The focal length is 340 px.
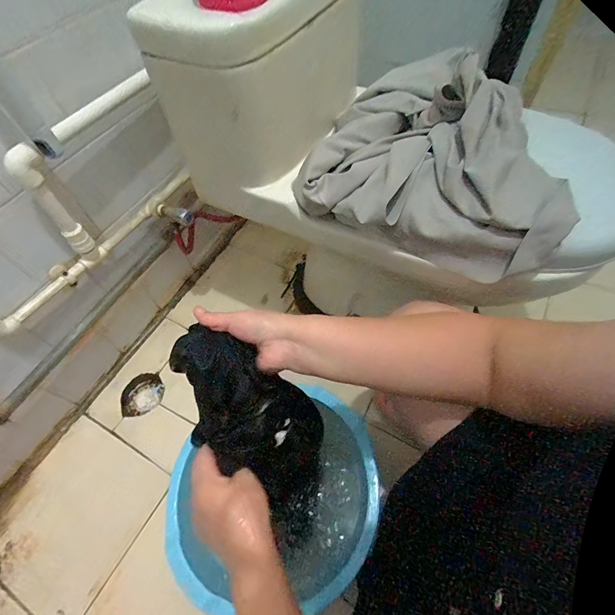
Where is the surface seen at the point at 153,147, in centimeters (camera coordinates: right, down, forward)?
(-26.2, -27.2, 57.5)

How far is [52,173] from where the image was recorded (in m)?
0.587

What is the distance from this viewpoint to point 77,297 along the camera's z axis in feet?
2.312

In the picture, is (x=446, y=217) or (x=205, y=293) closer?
(x=446, y=217)

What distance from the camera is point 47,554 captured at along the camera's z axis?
2.162ft

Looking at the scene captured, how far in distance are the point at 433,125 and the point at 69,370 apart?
0.895 meters

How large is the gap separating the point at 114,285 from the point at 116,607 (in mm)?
629

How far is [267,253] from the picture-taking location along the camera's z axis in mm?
1030

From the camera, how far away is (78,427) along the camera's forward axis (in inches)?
31.66

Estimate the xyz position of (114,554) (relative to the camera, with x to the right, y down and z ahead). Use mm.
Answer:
(-380, 487, 668)

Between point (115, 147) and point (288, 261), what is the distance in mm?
540

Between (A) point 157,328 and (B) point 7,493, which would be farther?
(A) point 157,328

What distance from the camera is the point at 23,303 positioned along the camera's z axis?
61.2 centimetres

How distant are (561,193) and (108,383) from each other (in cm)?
99.8

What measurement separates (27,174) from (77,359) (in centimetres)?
46.0

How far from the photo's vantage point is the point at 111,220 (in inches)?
27.14

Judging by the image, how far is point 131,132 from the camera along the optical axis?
1.814 feet

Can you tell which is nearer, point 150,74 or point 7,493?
point 150,74

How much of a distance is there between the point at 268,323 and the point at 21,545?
764 millimetres

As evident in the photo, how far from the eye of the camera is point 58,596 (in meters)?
0.624

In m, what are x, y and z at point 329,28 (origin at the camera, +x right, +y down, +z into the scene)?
(0.039, -0.503, 0.611)

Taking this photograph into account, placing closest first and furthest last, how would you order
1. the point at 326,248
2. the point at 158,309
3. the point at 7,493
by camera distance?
the point at 326,248, the point at 7,493, the point at 158,309

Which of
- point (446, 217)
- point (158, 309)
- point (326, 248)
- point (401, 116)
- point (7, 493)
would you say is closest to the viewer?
point (446, 217)
